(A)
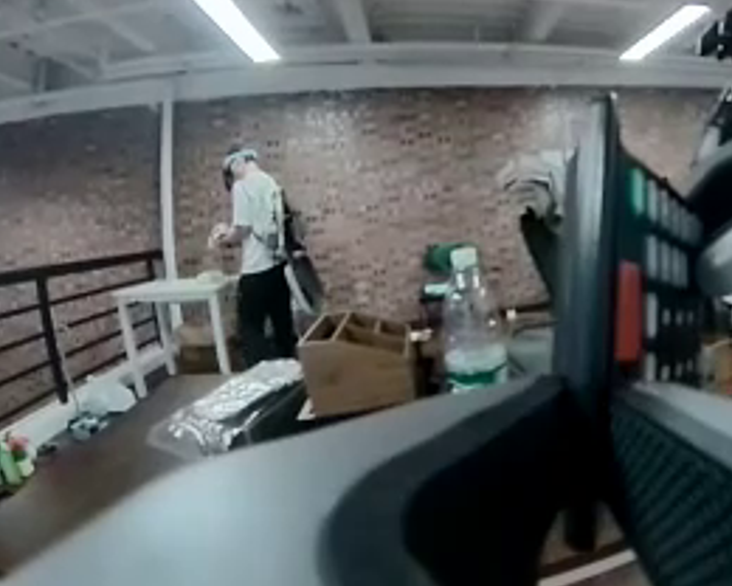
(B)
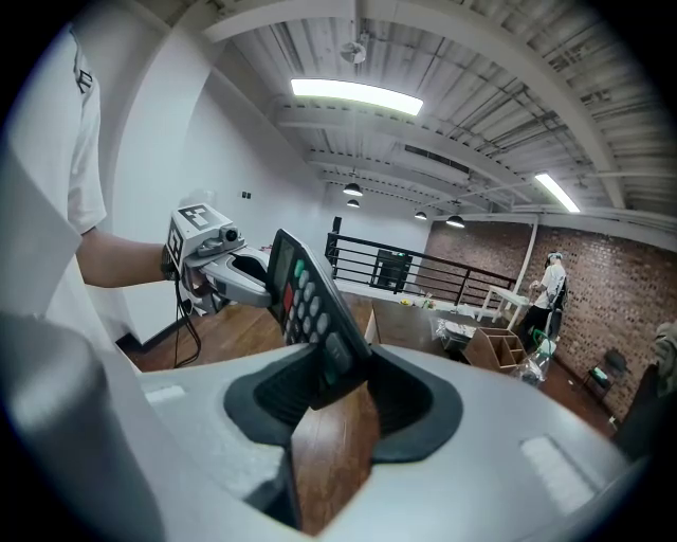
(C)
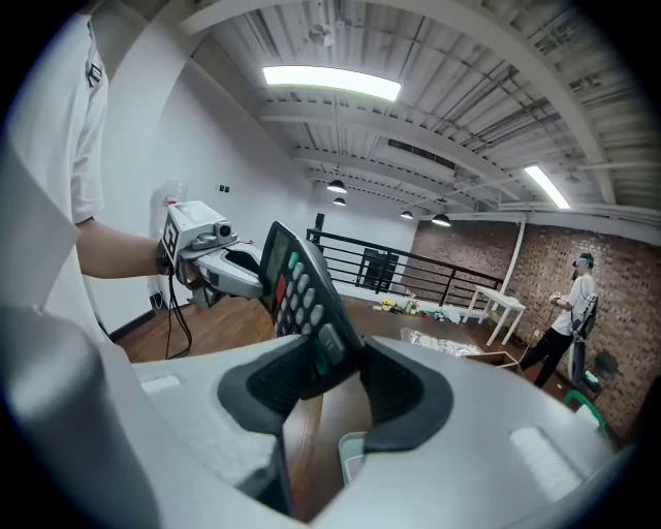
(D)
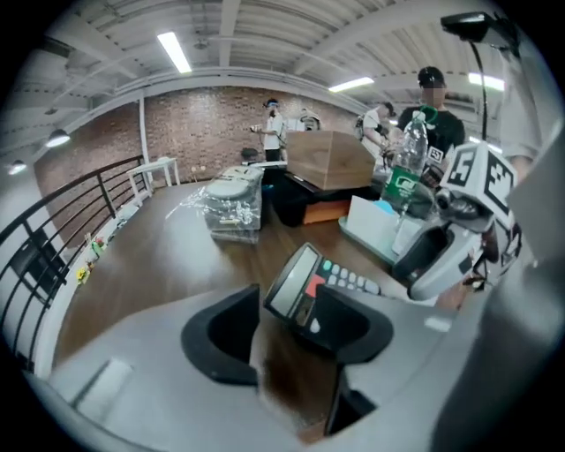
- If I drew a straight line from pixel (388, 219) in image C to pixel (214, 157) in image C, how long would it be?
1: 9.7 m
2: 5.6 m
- 2
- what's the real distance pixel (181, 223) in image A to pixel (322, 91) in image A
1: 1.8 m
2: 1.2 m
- 1
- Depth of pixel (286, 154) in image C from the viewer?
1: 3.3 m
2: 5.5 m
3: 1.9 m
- 1
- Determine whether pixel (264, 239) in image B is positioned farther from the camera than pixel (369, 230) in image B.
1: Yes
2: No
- 2
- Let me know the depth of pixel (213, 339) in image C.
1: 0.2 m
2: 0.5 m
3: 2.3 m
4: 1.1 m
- 4
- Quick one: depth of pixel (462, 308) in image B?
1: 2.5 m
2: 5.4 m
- 1
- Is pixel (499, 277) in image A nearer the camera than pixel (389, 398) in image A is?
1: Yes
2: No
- 2
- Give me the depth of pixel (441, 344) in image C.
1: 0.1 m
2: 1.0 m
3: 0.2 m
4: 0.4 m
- 4
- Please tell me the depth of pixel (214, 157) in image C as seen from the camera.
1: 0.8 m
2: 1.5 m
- 2
